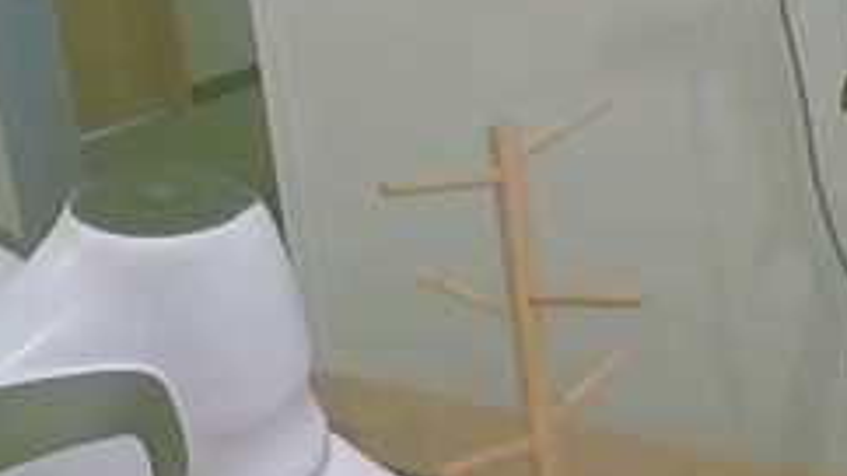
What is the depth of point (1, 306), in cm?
50.6
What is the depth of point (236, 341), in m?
0.518
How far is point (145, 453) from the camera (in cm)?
50.3
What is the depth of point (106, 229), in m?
0.501
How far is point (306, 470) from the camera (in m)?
0.560
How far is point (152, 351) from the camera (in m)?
0.508
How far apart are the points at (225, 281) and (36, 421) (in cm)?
8.4
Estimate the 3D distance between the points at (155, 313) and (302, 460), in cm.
9.9
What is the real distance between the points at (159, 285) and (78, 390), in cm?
4.7
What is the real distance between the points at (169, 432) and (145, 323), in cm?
4.2
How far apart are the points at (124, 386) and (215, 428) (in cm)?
4.8
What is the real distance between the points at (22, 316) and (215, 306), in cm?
7.0
